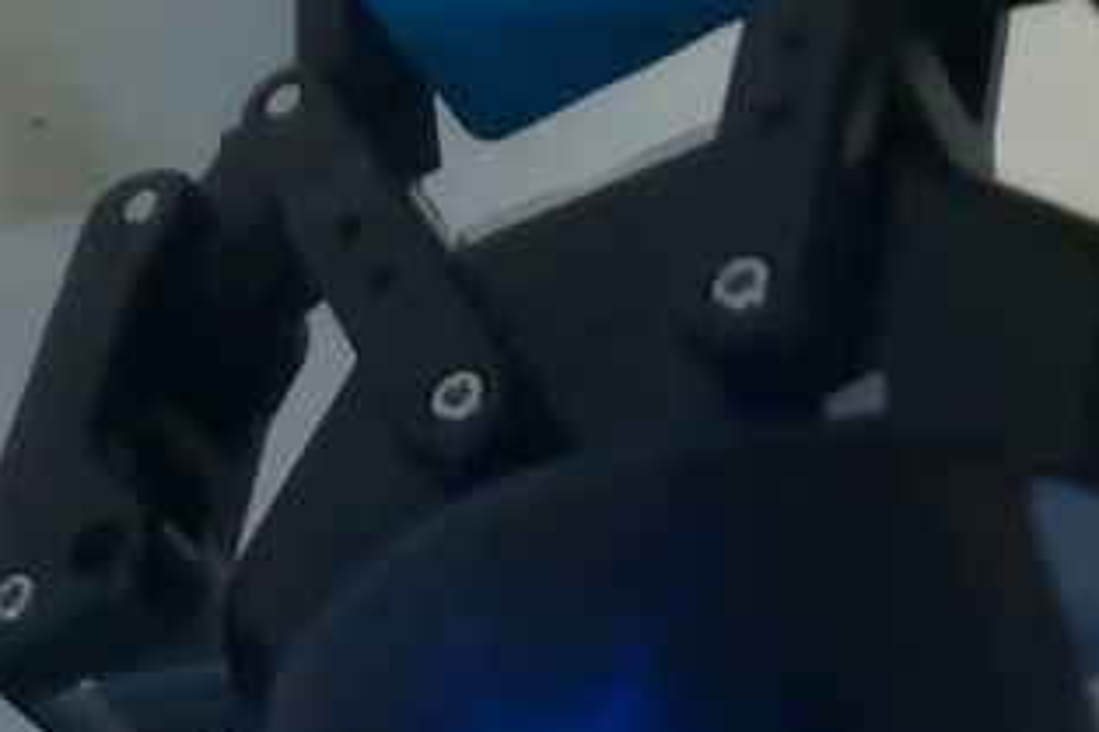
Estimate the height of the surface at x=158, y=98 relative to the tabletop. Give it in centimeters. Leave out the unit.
0.0
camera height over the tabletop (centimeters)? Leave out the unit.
33.8
